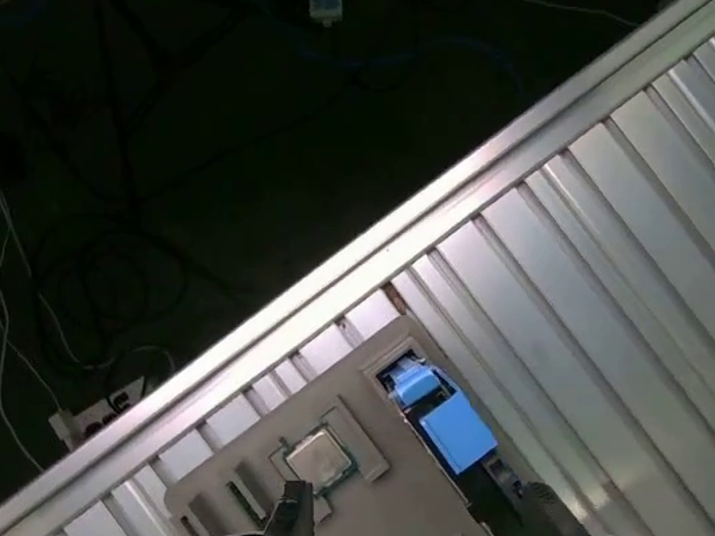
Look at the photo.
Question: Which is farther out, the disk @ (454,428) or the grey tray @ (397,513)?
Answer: My answer is the grey tray.

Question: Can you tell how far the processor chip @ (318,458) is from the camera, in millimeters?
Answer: 339 millimetres from the camera.

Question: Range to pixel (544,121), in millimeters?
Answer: About 377 millimetres.

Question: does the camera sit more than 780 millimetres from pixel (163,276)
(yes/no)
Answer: yes

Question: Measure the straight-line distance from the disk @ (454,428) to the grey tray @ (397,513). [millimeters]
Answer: About 171 millimetres.

